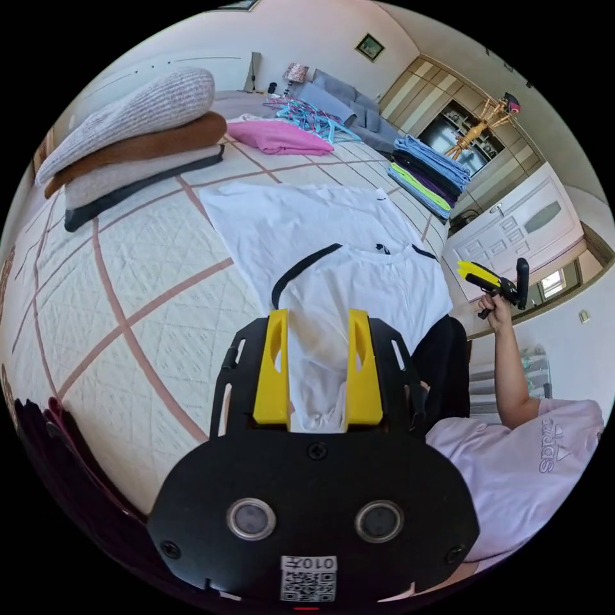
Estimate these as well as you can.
Question: For the surface at [432, 336] and the surface at [165, 337], whose distance to the camera is larger?
Answer: the surface at [432, 336]

Question: What's the distance from my viewpoint to the surface at [198, 207]? Answer in inches. Round it.
Answer: 9 inches

Question: Quick check: how far is the surface at [294, 202] from the surface at [198, 207]? Answer in inches. Round it.
Answer: 7 inches

Question: Of the surface at [425, 218] and the surface at [466, 350], which has the smaller depth?
Answer: the surface at [466, 350]

